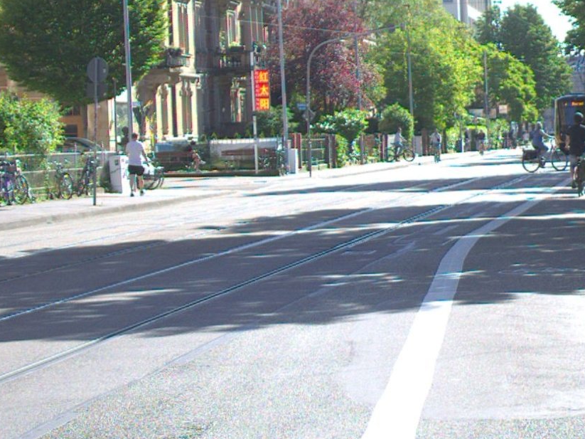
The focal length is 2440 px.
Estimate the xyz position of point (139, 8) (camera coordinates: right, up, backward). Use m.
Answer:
(-4.90, 6.71, -78.04)

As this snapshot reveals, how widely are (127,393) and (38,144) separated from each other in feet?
147

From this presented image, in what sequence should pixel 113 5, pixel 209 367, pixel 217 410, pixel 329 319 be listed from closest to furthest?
pixel 217 410
pixel 209 367
pixel 329 319
pixel 113 5

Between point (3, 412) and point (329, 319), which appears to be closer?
point (3, 412)

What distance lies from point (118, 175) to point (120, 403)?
5166 cm

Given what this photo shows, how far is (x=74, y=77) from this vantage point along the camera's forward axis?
78445 millimetres

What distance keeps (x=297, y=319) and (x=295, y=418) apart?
6.67 metres

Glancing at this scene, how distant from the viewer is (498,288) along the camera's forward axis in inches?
871

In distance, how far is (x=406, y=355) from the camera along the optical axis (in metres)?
16.0

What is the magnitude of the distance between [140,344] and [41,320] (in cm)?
277

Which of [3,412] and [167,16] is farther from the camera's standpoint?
[167,16]

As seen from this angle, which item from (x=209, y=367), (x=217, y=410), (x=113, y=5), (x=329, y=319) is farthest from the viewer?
(x=113, y=5)

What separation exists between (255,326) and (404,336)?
1.88 metres

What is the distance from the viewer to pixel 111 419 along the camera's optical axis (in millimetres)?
13046

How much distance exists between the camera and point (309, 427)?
41.1 ft

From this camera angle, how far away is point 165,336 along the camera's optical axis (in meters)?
18.5

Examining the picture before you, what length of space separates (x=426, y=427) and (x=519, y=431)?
0.52 metres

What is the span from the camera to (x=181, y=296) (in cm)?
2309

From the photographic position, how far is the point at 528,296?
20.8 m

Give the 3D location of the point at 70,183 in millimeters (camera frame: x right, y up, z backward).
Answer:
(-5557, 902, -61310)

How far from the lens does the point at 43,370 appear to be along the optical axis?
53.4 ft

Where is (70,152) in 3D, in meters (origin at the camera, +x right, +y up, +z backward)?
(-5.56, 1.67, -61.30)

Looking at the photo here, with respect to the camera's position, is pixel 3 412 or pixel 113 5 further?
pixel 113 5
